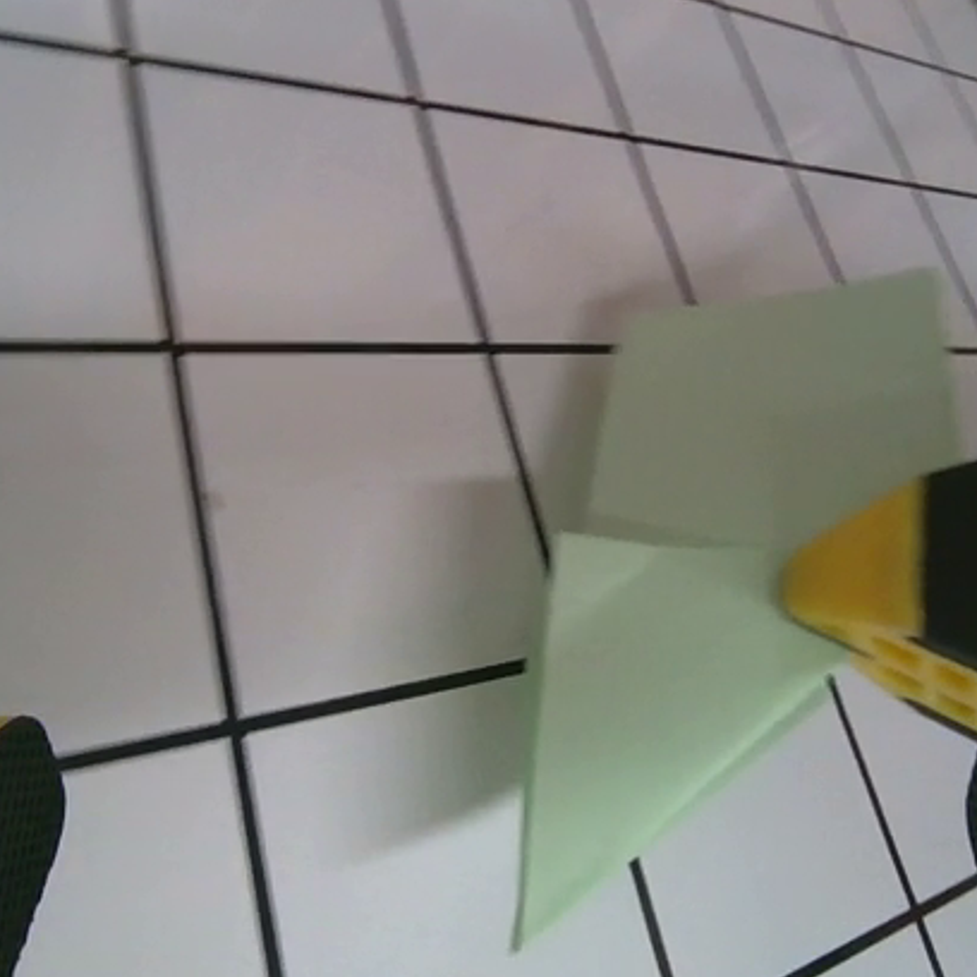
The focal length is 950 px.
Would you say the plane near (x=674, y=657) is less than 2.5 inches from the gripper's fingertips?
no
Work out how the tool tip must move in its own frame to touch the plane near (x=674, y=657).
right 1.5 inches / down 2.9 inches / forward 4.0 inches
